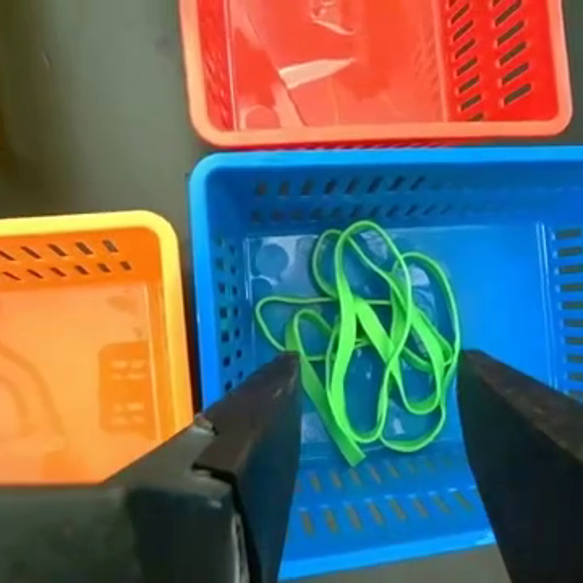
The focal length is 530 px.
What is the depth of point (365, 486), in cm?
17.7
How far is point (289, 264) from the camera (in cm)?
19.6
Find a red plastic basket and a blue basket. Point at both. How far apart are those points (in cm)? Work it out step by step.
Red plastic basket: at (318, 72), depth ≈ 20.2 cm
Blue basket: at (548, 225), depth ≈ 21.5 cm
Offset across the image ≈ 11.0 cm
Depth offset = 21.5 − 20.2 = 1.3 cm
Total distance = √(offset across the image² + depth offset²) = √(11.0² + 1.3²) = 11.1 cm
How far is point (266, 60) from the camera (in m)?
0.20
